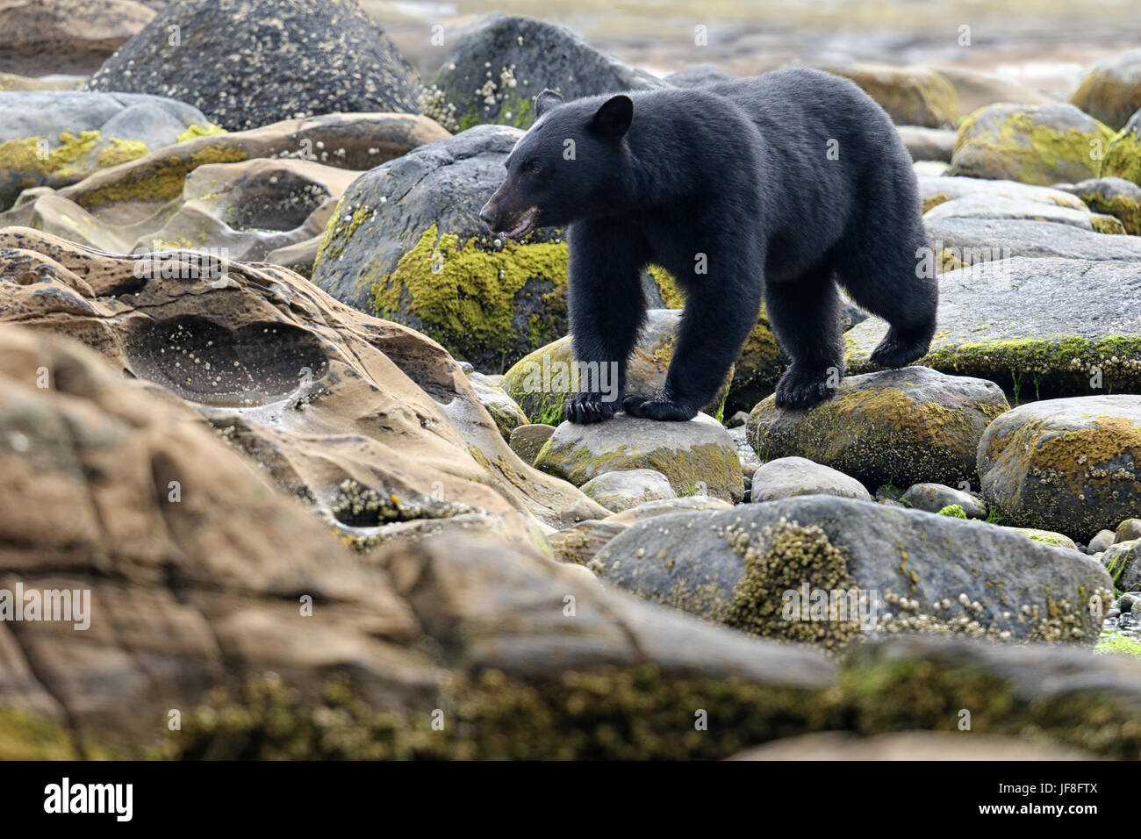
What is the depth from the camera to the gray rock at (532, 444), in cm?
1539.8
